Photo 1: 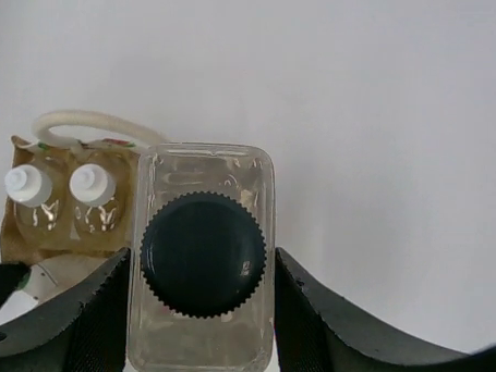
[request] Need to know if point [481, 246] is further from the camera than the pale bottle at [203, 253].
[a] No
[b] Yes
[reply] b
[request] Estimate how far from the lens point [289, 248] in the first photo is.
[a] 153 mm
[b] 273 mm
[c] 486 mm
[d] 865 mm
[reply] c
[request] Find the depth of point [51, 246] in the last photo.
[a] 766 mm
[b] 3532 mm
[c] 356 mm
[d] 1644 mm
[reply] c
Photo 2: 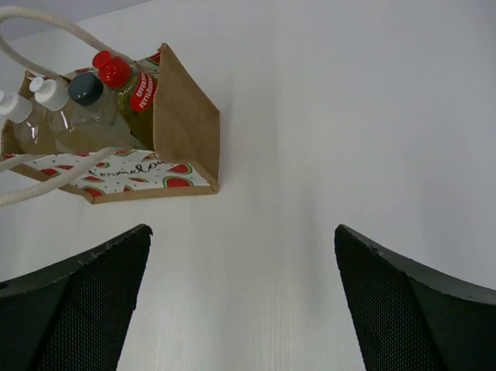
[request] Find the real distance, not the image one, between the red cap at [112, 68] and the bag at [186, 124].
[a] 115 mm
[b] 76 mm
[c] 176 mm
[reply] a
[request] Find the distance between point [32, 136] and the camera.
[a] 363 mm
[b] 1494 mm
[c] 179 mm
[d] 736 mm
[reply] a
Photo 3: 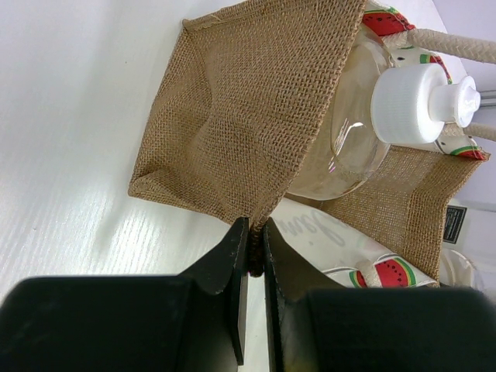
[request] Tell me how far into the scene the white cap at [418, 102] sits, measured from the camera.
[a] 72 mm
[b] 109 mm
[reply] b
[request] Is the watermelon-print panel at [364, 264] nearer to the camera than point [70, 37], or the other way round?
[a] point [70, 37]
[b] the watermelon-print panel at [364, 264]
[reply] a
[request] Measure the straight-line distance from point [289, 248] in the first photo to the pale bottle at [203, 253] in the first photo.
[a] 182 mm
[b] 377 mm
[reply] b
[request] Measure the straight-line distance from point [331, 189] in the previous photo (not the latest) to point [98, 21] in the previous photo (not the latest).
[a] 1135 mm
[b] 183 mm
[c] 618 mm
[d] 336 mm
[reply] c
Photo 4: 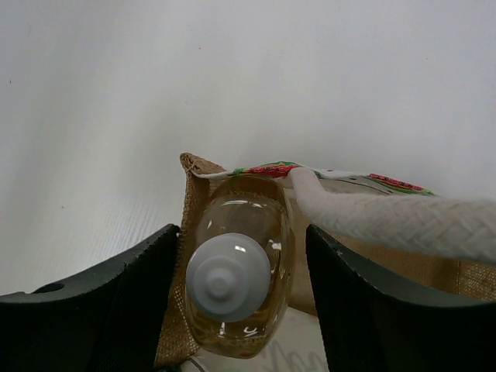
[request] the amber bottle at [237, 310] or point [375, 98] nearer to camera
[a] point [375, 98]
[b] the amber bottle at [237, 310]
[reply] b
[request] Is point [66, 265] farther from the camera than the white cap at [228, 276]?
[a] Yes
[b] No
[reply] a
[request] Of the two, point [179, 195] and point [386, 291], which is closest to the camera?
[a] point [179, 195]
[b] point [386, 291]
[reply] b
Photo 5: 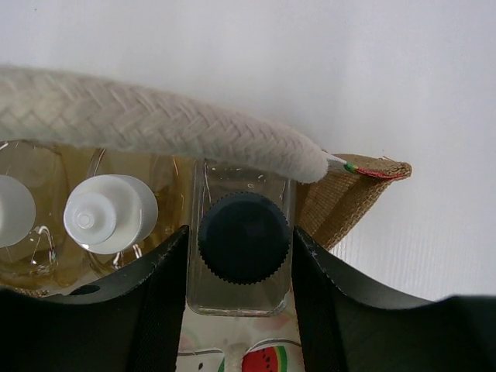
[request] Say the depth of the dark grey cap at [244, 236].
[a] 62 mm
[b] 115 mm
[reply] b
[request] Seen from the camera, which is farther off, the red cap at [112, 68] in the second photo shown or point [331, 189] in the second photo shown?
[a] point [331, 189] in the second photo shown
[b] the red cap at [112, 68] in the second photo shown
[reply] a
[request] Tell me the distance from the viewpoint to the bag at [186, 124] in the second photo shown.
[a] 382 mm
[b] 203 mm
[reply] a
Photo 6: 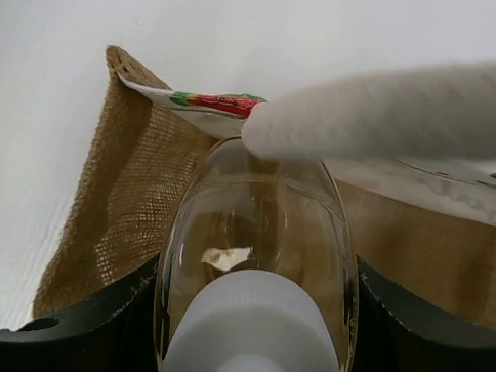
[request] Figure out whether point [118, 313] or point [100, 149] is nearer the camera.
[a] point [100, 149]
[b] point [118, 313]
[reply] b
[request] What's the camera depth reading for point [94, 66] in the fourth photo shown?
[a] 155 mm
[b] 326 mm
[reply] b
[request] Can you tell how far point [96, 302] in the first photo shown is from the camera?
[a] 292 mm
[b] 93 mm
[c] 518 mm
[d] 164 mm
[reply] b
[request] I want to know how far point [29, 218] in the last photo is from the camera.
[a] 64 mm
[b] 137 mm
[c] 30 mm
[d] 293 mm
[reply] d
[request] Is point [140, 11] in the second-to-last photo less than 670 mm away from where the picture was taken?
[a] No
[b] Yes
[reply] b
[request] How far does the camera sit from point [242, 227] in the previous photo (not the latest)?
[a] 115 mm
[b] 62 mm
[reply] a
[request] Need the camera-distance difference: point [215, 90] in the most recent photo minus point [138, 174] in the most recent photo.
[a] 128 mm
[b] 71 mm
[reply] a
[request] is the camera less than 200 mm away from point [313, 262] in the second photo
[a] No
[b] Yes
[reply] a
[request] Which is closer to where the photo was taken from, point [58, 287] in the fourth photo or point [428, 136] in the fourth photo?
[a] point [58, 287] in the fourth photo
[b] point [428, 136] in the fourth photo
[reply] a
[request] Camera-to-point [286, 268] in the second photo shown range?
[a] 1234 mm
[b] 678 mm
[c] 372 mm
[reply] c
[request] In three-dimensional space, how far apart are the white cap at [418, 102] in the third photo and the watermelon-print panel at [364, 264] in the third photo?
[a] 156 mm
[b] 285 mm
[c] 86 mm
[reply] a
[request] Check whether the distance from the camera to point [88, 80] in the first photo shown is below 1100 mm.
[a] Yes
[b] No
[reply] a
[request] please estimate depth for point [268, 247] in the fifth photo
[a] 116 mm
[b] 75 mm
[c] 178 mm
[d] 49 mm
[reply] a
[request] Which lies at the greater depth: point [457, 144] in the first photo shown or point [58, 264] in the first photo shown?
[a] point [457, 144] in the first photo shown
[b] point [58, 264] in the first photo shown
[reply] a
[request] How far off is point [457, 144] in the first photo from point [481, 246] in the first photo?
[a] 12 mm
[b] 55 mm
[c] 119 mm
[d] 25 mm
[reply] c
